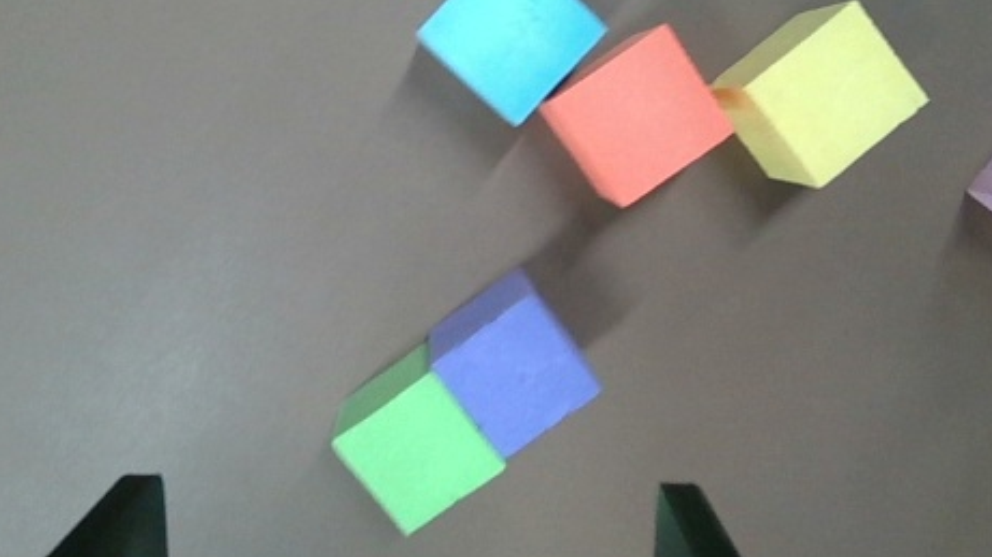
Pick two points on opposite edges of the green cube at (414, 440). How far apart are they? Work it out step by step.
Actual size ≈ 6.0 cm
Edge pixels: (358, 479), (461, 408)
Size in the image = √((461 - 358)² + (479 - 408)²) = 125 px
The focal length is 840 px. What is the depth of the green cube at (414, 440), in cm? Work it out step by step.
Depth = focal length · actual size / size in the image = 840 · 6.0 / 125 = 40.3 cm
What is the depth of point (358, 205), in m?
0.44
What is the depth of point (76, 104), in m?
0.43
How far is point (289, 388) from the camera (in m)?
0.45
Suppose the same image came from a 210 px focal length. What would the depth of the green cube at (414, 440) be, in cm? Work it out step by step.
Depth = focal length · actual size / size in the image = 210 · 6.0 / 125 = 10.1 cm
